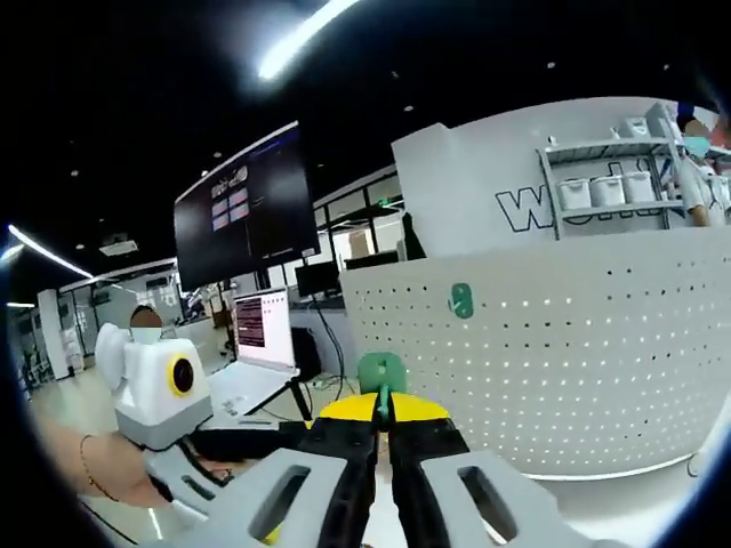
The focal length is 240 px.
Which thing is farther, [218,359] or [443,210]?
[218,359]

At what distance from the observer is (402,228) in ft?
9.03

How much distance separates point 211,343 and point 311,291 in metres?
2.25

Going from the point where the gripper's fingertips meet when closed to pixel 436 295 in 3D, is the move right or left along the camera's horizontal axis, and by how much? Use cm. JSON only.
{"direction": "right", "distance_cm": 6.2}

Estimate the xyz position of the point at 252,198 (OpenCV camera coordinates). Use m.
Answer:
(-0.327, -0.213, 0.536)

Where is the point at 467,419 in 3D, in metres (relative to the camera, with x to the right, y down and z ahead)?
(0.132, 0.210, 0.304)

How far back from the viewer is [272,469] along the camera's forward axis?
44 millimetres

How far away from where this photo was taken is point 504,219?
2352mm

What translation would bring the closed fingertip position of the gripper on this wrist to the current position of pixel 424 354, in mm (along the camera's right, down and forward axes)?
(53, 52, 207)

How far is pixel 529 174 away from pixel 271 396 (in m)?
2.84

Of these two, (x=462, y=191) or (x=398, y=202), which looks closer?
(x=462, y=191)

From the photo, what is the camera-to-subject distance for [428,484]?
0.04 meters

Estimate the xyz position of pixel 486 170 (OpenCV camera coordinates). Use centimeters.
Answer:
(119.6, -124.1, 233.7)

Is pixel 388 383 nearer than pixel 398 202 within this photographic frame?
Yes

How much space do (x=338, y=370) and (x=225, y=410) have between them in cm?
207.5

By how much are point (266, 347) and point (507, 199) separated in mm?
2620

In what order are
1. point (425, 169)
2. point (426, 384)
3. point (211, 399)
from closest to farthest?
point (426, 384), point (211, 399), point (425, 169)

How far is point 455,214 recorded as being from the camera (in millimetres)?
2632

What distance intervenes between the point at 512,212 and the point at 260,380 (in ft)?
8.75

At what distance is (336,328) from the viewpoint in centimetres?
239.2

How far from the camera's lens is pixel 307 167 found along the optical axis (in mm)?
503

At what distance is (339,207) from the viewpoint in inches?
174.50

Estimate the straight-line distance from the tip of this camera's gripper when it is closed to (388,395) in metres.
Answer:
0.02

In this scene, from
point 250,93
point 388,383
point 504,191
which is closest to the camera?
point 388,383

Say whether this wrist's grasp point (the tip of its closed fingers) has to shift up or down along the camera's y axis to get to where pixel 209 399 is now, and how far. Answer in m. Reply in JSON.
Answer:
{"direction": "down", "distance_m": 0.032}

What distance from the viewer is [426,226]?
111.78 inches

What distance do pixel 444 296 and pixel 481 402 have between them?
0.16 meters
